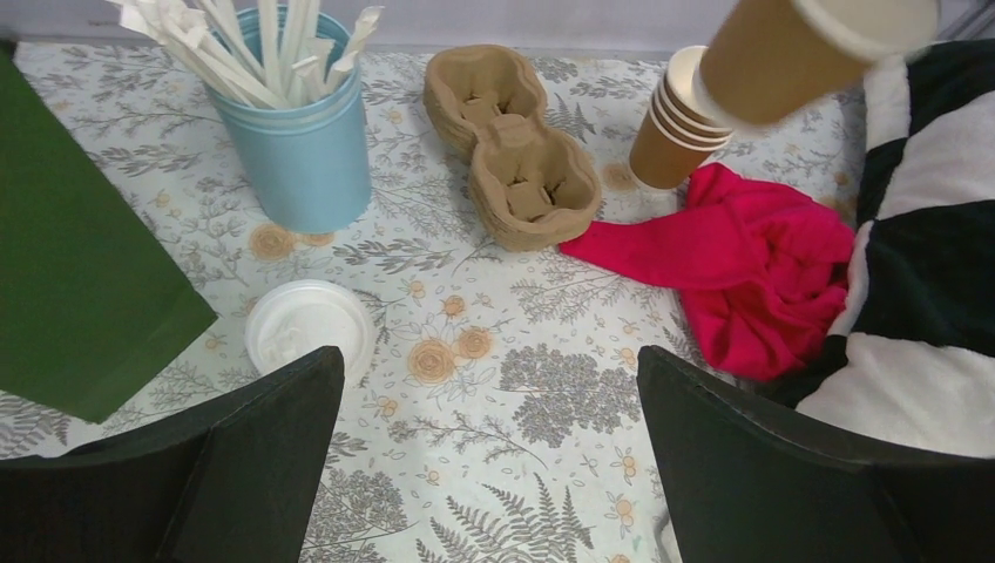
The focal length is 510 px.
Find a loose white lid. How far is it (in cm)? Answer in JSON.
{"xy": [308, 330], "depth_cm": 39.9}
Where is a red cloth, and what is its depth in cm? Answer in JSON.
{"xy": [751, 259], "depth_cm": 47.9}
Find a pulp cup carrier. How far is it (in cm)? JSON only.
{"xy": [510, 146], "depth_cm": 45.3}
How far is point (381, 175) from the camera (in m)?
0.506
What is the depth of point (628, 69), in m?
0.630
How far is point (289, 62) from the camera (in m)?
0.361
